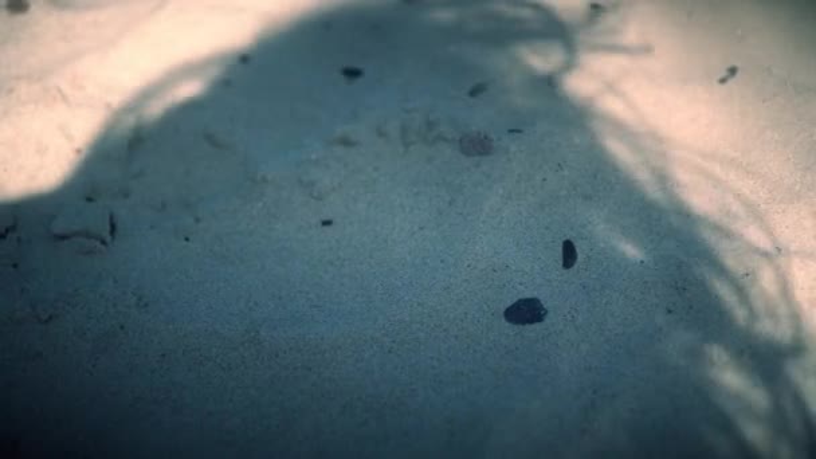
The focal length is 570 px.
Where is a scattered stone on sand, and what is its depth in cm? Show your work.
Position in the image: (85, 224)
Endpoints: (51, 223), (116, 226)
Apparent span = √((116 − 51)² + (226 − 223)²) = 65 px
Actual span ≈ 4.8 cm
Depth = focal length × actual span / apparent span = 570 × 4.8 / 65 = 42.1 cm
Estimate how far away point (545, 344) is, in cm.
38.1
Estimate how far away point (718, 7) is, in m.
0.535
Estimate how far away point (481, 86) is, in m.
0.507
